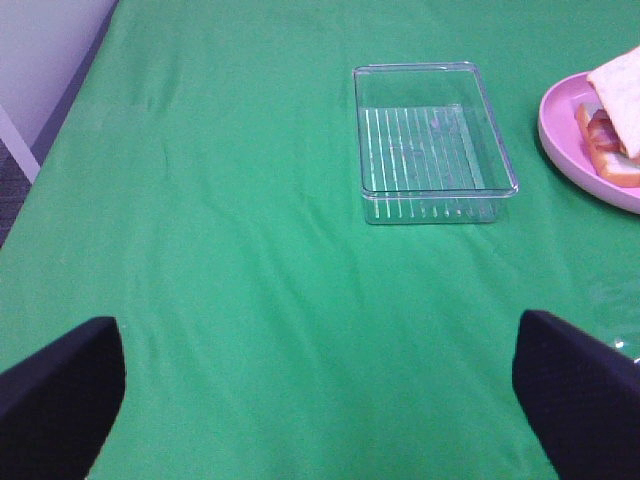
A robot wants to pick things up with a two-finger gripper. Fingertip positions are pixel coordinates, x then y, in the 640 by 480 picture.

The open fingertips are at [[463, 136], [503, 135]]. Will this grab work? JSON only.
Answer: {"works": true}

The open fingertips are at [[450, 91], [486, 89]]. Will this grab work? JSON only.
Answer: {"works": false, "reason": "slips"}

